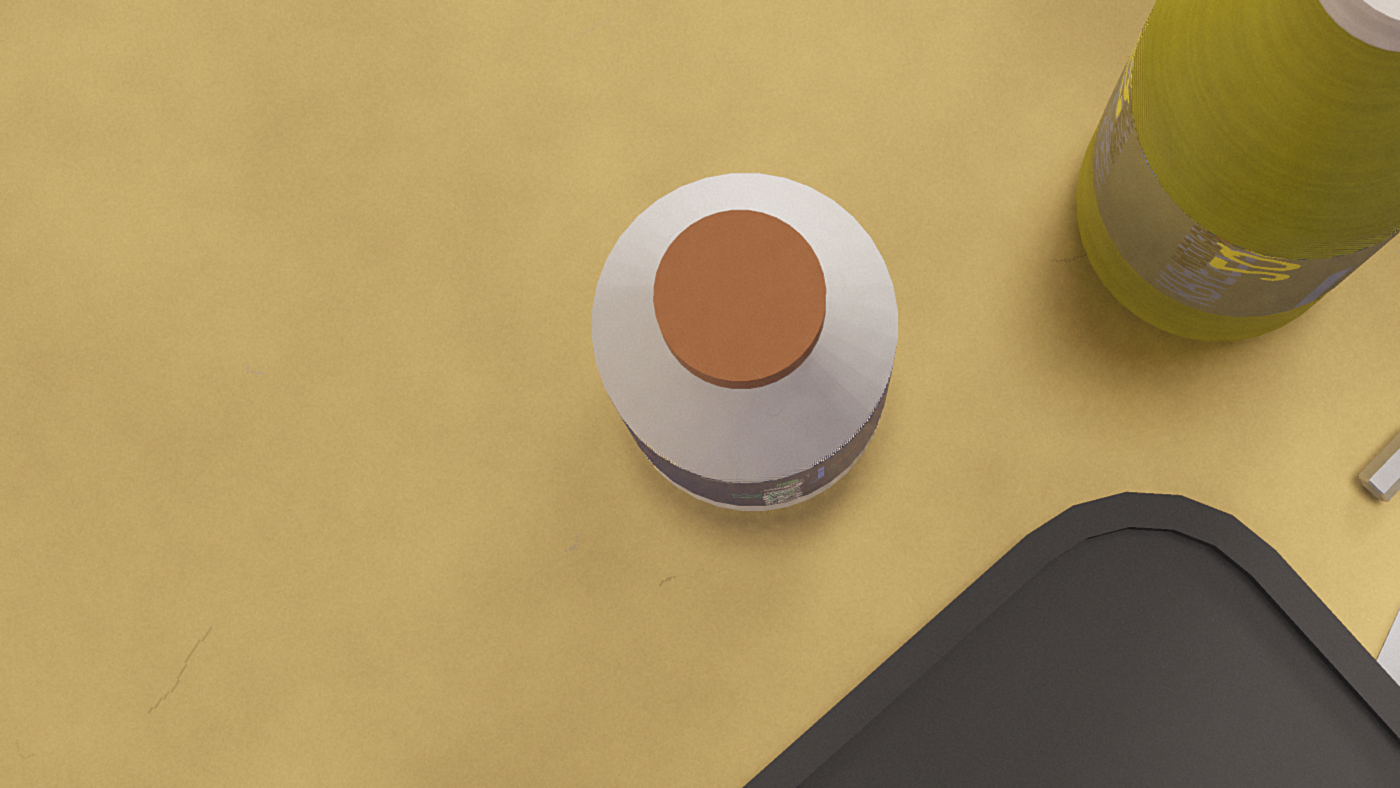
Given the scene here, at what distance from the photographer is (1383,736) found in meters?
0.642

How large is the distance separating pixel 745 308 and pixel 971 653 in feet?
0.464

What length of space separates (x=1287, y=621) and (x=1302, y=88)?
19.0 cm

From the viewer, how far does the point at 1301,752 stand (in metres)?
0.642

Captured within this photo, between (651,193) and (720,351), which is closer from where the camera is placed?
(720,351)

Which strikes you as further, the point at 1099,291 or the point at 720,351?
the point at 1099,291

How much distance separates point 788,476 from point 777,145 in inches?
4.26

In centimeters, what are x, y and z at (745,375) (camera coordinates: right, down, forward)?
(0.8, -0.3, 53.2)

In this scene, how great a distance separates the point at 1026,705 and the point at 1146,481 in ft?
0.178

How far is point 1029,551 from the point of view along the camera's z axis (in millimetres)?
641

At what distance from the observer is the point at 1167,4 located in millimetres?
520

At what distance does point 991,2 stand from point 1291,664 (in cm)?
15.5

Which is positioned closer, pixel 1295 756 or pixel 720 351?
pixel 720 351

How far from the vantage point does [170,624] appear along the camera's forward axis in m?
0.658

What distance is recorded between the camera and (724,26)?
0.668 metres

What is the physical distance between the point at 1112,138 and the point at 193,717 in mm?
231

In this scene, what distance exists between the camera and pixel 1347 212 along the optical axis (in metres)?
0.512

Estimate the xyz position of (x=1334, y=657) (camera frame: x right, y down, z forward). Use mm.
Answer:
(131, 54, 637)

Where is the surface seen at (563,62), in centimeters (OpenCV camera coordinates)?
(-3.0, -7.2, 66.8)

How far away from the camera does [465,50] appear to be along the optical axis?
0.669 meters

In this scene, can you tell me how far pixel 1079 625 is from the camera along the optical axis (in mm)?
646
